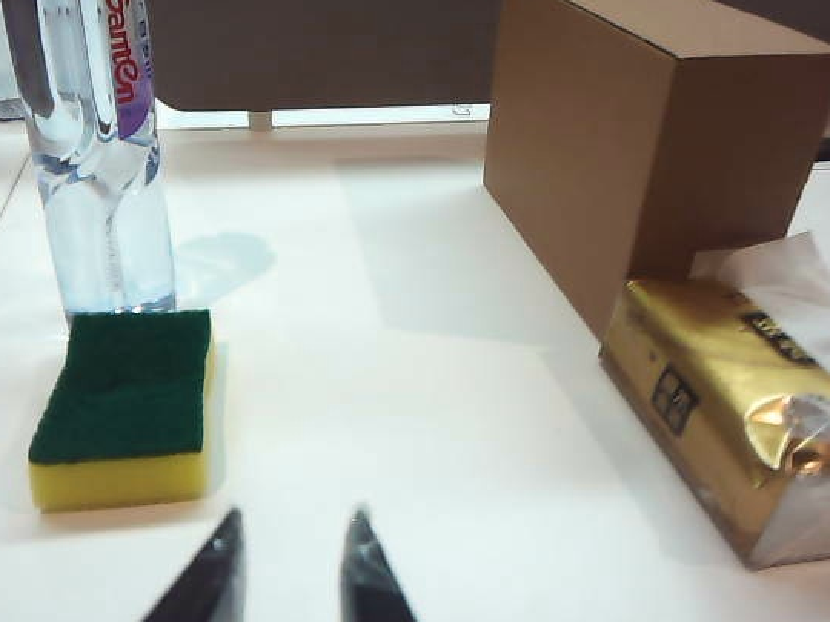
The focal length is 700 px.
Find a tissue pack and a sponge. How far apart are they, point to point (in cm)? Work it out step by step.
Tissue pack: pixel (732, 398), depth ≈ 29.7 cm
Sponge: pixel (122, 440), depth ≈ 29.6 cm
Difference in the image plane ≈ 25.9 cm
Depth difference = 29.7 - 29.6 = 0.1 cm
Straight-line distance = sqrt(difference in the image plane^2 + depth difference^2) = sqrt(25.9^2 + 0.1^2) = 25.9 cm
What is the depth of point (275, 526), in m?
0.30
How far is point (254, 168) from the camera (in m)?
0.61
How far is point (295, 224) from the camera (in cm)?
52.7
